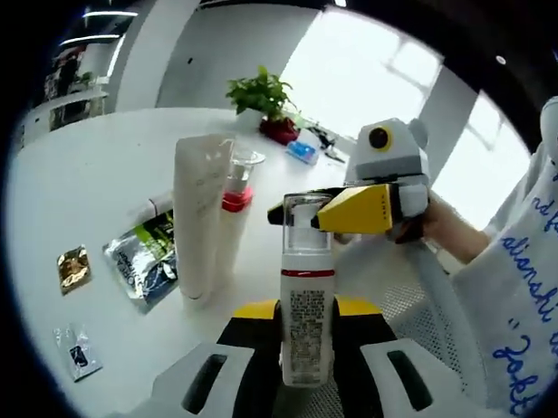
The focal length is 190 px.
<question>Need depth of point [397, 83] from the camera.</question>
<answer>157.2 centimeters</answer>
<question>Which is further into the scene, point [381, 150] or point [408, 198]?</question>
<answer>point [381, 150]</answer>
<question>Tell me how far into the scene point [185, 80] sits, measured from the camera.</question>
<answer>220.7 centimeters</answer>
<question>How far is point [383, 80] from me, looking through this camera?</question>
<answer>162.4 centimeters</answer>
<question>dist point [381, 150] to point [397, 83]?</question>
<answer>236.0 centimeters</answer>
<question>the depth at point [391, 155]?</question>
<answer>15.7 centimeters</answer>
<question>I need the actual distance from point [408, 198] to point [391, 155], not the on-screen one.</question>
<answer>7.6 centimeters</answer>
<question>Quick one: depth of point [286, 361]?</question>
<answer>8.3 centimeters</answer>
